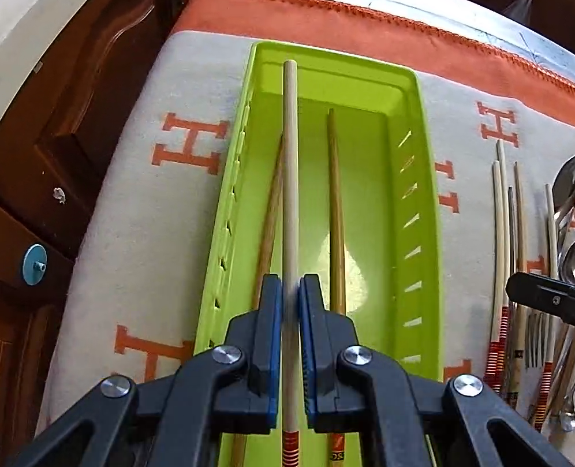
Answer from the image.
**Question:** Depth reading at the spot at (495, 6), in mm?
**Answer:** 687 millimeters

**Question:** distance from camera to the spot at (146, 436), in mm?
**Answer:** 66 millimeters

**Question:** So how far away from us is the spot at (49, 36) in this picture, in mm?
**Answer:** 172 millimeters

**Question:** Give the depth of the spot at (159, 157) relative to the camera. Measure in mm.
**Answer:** 225 millimeters

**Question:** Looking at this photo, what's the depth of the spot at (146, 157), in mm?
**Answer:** 223 millimeters

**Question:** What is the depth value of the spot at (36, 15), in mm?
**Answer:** 150 millimeters

